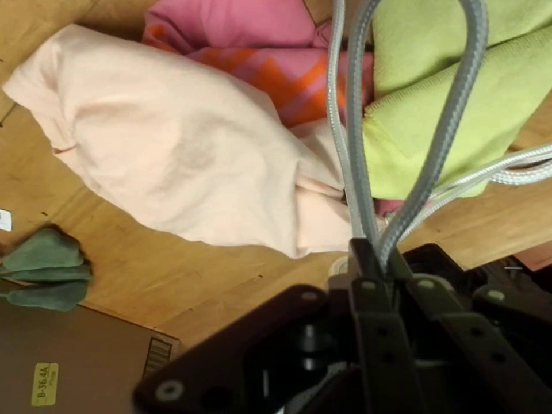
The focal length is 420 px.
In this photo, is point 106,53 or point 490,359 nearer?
point 490,359

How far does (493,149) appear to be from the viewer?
1.032ft

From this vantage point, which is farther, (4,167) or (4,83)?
(4,167)

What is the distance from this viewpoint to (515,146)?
0.352 m

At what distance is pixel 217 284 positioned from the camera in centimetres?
54.2

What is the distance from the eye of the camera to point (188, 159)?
285mm

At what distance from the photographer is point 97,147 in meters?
0.291

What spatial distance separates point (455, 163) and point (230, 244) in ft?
0.645

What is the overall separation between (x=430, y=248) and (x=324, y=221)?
0.203 m

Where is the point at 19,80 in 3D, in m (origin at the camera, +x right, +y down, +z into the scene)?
(-0.176, -0.087, 0.300)

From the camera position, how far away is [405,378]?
0.080m

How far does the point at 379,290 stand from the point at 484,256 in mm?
413

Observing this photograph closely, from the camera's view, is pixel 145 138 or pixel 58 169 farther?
pixel 58 169

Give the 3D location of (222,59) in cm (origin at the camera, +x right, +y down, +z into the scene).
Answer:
(-3.4, -9.4, 27.2)

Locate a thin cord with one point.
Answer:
[355, 115]

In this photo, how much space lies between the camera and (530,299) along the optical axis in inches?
4.55

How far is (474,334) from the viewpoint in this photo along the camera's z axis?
0.094 metres

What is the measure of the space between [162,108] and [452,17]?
18.9 centimetres
